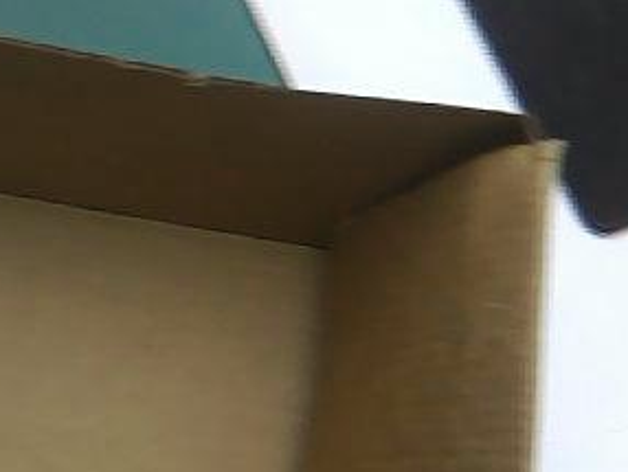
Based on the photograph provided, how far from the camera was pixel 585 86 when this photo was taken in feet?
1.51

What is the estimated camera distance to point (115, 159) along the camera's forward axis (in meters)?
0.33

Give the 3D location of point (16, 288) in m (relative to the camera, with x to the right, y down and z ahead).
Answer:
(-0.100, 0.018, 0.359)

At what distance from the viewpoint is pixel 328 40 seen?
0.44 meters

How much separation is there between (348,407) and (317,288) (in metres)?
0.05

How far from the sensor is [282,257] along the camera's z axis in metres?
0.37

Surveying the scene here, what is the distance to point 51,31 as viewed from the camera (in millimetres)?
401

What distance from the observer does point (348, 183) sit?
0.32 metres

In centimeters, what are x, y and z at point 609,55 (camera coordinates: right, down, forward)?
(12.2, -7.4, 46.7)

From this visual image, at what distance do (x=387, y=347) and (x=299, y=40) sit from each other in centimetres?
16.9

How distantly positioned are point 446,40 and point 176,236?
0.490 ft

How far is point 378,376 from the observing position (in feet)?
1.03

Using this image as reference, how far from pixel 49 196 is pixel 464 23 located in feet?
0.62

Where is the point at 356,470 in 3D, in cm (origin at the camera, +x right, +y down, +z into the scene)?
(1.2, 6.9, 31.4)

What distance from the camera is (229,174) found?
1.070ft

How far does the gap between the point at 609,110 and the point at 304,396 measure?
0.626ft

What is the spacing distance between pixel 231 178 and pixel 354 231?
0.155 ft

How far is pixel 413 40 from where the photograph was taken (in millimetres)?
446
